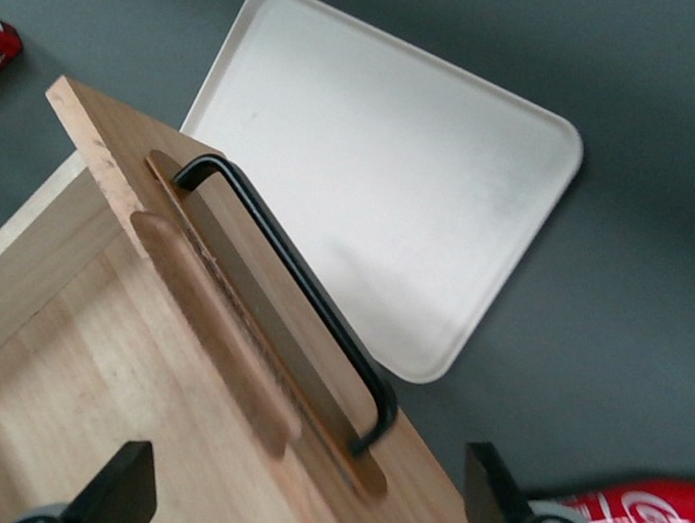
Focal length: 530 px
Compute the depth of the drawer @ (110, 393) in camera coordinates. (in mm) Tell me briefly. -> The drawer @ (110, 393) is at a depth of 340 mm.
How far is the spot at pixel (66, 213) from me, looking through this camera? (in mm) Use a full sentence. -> Looking through the camera, the spot at pixel (66, 213) is about 294 mm away.
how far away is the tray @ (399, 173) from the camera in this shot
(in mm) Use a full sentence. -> The distance between the lens and the tray @ (399, 173) is 507 mm.
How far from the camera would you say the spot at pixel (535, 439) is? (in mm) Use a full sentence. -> The distance between the camera and the spot at pixel (535, 439) comes out to 461 mm.
